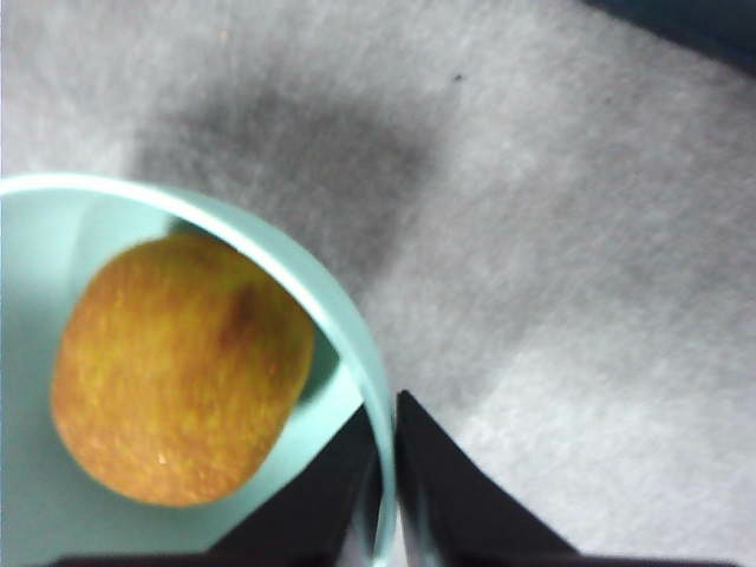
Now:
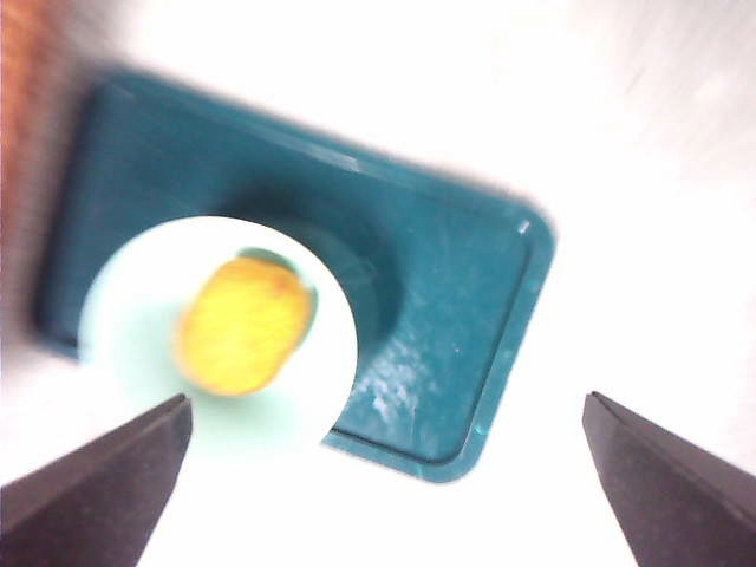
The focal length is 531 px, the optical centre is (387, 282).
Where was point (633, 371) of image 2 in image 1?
out of view
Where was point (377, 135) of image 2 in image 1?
out of view
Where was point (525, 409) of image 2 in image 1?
out of view
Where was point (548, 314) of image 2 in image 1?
out of view
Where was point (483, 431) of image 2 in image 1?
out of view
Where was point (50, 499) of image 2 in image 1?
on the gripper
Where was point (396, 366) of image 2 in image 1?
out of view
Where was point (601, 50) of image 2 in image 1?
out of view
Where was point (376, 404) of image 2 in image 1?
out of view
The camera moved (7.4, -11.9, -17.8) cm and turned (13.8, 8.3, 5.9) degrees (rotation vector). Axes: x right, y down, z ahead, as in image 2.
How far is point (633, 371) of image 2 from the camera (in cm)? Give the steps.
Same point in image 1: out of view, so can't triangulate
Depth by eye: about 30.1 cm
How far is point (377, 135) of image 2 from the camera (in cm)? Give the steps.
Same point in image 1: out of view, so can't triangulate
Depth by eye: about 29.2 cm
